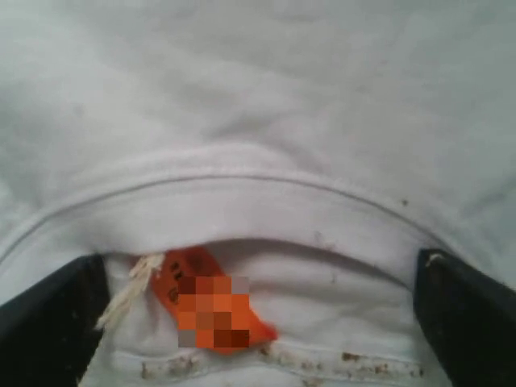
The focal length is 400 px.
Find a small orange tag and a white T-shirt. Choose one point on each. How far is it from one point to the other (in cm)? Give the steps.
Small orange tag: at (206, 301), depth ≈ 11.1 cm
White T-shirt: at (314, 140), depth ≈ 11.0 cm
Gap across the image ≈ 5.4 cm
Depth gap = 11.1 - 11.0 = 0.1 cm
Distance = √(gap across the image² + depth gap²) = √(5.4² + 0.1²) = 5.4 cm
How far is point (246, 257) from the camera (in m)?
0.111
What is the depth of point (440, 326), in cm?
10.6
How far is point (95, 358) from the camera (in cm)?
11.7
